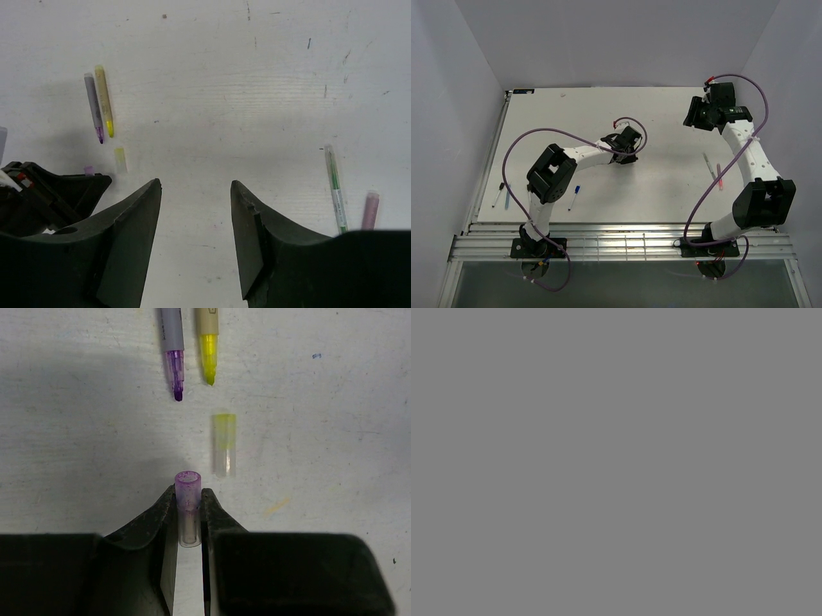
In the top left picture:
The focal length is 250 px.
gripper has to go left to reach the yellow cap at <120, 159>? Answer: yep
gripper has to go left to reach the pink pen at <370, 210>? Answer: nope
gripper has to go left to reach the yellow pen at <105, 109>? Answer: yep
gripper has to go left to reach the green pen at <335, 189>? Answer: nope
